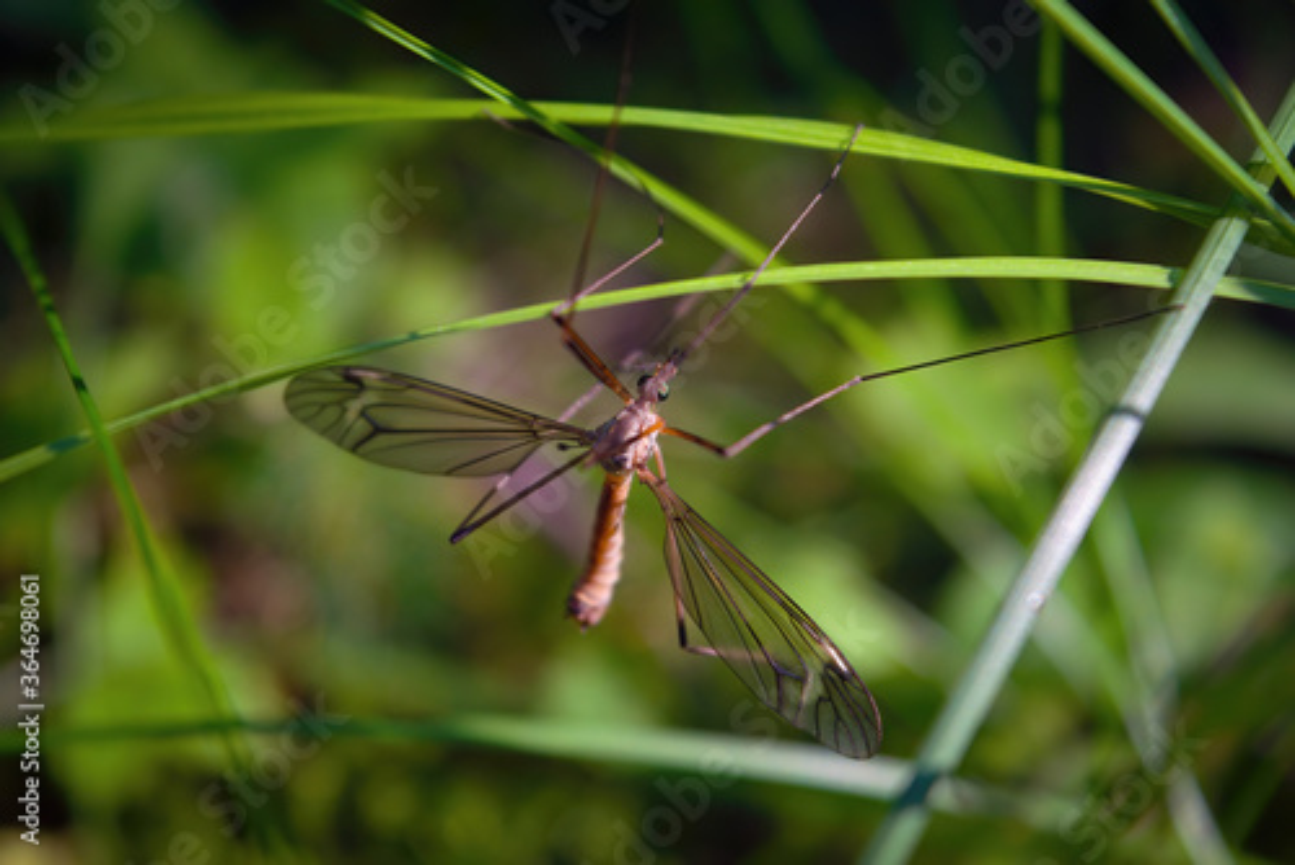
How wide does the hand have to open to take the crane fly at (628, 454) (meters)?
0.038 m
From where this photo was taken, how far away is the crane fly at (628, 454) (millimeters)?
95 mm
